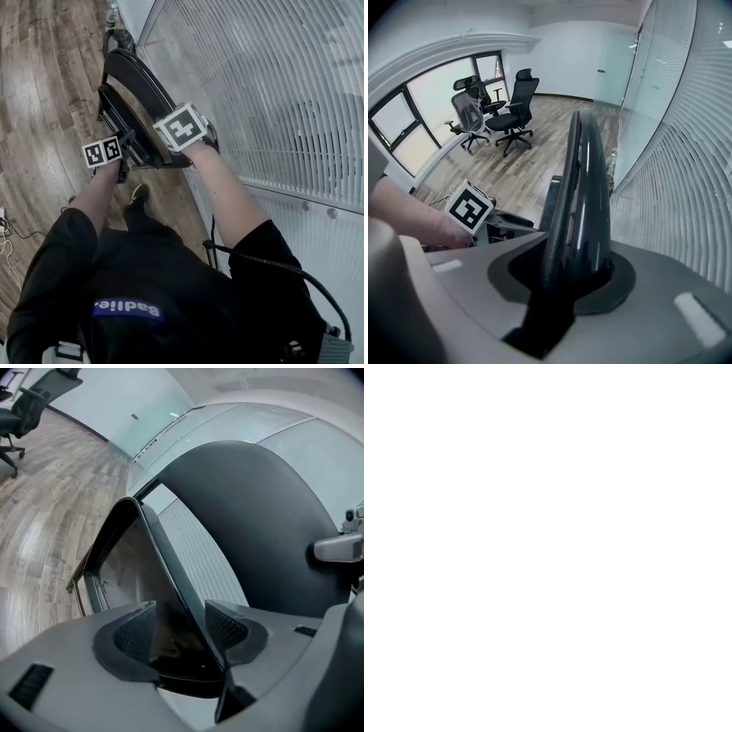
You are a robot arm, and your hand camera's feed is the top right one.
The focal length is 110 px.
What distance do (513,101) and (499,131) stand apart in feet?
2.869

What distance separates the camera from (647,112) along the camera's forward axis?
0.585 m

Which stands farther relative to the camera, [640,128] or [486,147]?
[486,147]

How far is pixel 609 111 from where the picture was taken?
97.30 inches

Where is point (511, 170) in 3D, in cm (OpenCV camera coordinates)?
(-53.0, -16.1, 146.9)

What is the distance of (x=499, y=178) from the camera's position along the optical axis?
1.411 meters

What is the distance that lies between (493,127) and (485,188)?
830 mm

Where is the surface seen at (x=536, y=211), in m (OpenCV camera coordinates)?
(-0.140, 0.305, 1.098)

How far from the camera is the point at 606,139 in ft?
5.559

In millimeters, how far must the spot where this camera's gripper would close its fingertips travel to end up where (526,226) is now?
153

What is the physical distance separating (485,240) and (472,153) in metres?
2.299

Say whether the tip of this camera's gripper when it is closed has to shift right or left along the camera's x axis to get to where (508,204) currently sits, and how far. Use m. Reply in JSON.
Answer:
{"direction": "left", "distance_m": 0.478}

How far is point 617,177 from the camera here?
1.105 meters

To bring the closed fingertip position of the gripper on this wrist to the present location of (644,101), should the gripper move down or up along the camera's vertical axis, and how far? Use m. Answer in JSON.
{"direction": "up", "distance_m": 0.852}

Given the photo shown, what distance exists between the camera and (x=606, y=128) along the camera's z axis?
1930 mm

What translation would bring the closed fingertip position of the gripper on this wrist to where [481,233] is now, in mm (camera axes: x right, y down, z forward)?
(-133, 40, 64)

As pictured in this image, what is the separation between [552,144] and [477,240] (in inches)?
67.43

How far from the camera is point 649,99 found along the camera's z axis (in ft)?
1.803

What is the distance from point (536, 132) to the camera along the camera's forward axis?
1987mm

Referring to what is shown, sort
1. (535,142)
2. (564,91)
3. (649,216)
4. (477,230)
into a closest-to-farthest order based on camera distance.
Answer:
(477,230) < (649,216) < (535,142) < (564,91)

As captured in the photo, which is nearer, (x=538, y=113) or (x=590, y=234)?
(x=590, y=234)

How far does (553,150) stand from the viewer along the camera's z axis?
1623 millimetres

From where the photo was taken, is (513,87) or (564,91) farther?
(564,91)

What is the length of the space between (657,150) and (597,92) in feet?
12.046

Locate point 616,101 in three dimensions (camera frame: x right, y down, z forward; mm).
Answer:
(2077, -2629, 2583)

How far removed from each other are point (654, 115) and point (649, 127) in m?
0.093

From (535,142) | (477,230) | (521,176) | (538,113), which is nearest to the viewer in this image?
(477,230)
